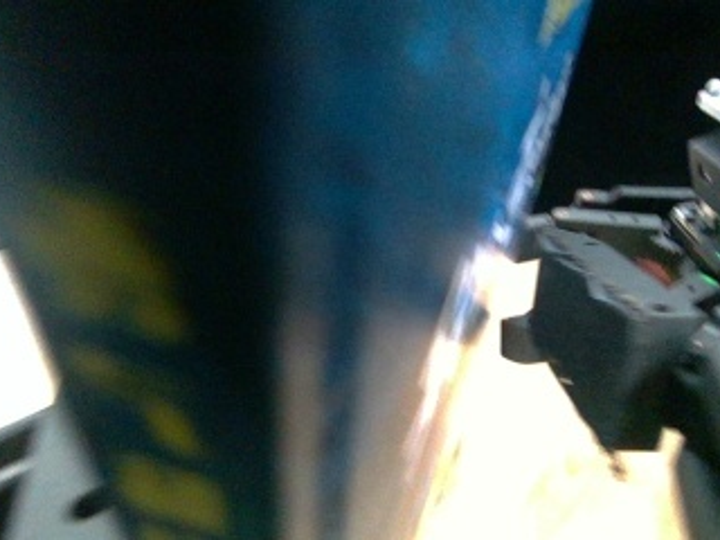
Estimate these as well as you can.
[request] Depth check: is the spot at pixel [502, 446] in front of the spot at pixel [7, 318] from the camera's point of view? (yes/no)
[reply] Yes.
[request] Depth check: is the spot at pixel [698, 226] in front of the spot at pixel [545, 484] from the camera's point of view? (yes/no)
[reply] Yes.
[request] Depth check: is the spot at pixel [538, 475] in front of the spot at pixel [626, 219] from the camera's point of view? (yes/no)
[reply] No.
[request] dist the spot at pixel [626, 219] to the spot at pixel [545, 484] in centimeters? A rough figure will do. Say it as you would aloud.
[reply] Seventeen centimetres.
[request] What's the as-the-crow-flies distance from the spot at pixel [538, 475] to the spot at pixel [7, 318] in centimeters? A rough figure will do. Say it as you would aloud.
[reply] Forty-one centimetres.
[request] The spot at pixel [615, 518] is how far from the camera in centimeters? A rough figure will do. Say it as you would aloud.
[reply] Twenty-nine centimetres.
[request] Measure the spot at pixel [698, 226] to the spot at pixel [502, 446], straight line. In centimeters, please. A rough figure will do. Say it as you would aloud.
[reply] Eighteen centimetres.
